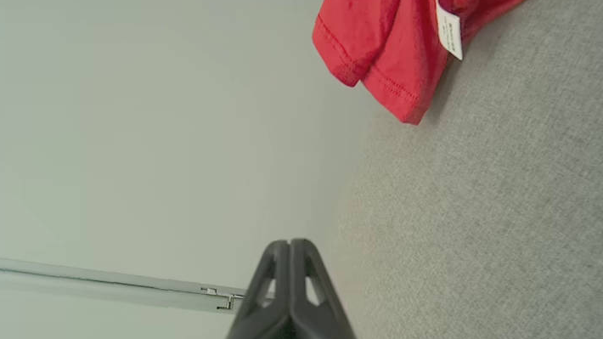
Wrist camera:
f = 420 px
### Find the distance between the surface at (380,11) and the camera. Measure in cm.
~25.4 cm

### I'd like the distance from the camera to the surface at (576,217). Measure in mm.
~156 mm

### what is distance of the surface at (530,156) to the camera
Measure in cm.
~17.9 cm

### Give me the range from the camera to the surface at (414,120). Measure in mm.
~256 mm

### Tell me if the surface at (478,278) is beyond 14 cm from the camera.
yes

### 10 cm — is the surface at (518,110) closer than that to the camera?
no

